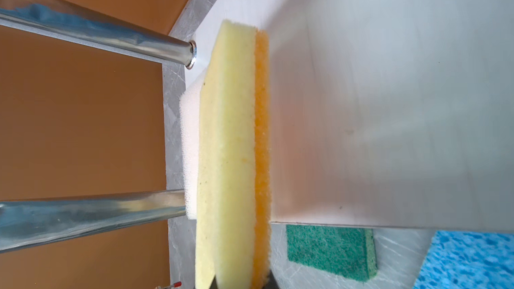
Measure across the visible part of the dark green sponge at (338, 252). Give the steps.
Real size ≈ 6.9 cm
Opposite edges: (287, 249), (375, 255)
Size in pixels = sqrt((375 - 287)^2 + (255 - 249)^2) = 88 px
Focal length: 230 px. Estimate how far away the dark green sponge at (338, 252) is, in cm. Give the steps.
Depth = focal length * real size / size in pixels = 230 * 6.9 / 88 = 18.0 cm
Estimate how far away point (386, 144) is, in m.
0.101
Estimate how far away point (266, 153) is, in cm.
8.7
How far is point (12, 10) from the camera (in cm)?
17.8
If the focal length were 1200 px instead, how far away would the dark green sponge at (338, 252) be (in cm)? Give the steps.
Depth = focal length * real size / size in pixels = 1200 * 6.9 / 88 = 94.1 cm
